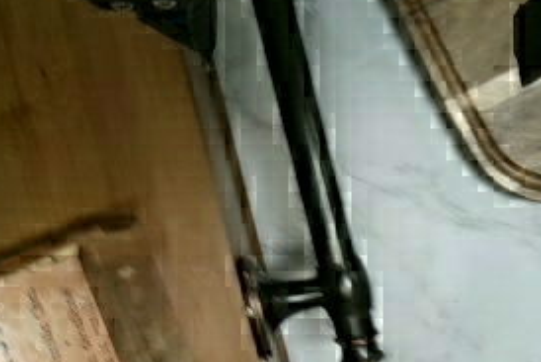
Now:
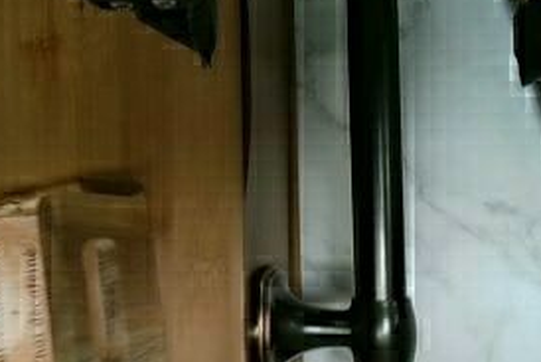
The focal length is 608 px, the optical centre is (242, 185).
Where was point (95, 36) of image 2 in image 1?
[65, 99]
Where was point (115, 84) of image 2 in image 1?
[92, 136]
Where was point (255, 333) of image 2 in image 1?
[251, 313]
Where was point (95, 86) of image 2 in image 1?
[75, 141]
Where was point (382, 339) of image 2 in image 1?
[346, 293]
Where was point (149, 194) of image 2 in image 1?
[141, 222]
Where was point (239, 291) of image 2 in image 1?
[235, 283]
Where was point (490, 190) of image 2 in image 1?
[397, 155]
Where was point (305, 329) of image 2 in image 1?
[287, 300]
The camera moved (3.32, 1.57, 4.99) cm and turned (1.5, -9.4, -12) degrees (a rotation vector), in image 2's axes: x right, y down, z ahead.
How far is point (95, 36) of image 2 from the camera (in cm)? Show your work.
Same point in image 1: (65, 99)
Lens distortion: small
Without the rotation = (65, 99) rotated by (-1.5, 9.4, 12) degrees = (188, 94)
Shift in x = 188 - 95 = 93 px
Pixels from centre = 188 - 242 = -54 px
Depth = (focal length · move right - pixels from centre · move ahead) / shift = (608 · 3.32 - (-54) · 4.99) / 93 = (2018.56 - (-269.46)) / 93 = 2288.02 / 93 = 24.6 cm
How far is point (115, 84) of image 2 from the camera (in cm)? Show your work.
Same point in image 1: (92, 136)
Lens distortion: small
Without the rotation = (92, 136) rotated by (-1.5, 9.4, 12) degrees = (205, 134)
Shift in x = 205 - 115 = 90 px
Pixels from centre = 205 - 242 = -37 px
Depth = (focal length · move right - pixels from centre · move ahead) / shift = (608 · 3.32 - (-37) · 4.99) / 90 = (2018.56 - (-184.63)) / 90 = 2203.19 / 90 = 24.5 cm
